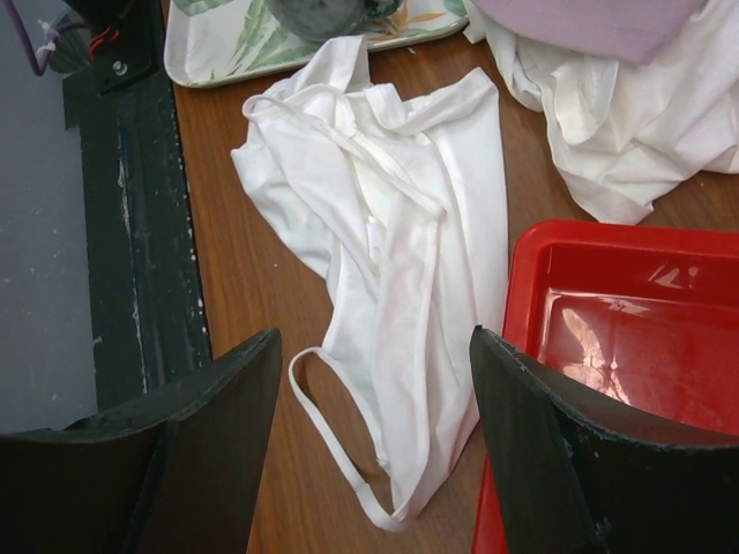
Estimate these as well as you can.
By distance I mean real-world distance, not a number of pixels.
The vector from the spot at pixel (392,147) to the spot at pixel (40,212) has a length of 36.9 cm.
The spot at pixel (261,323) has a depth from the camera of 35.8 cm.
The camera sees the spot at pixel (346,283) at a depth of 33.0 cm.
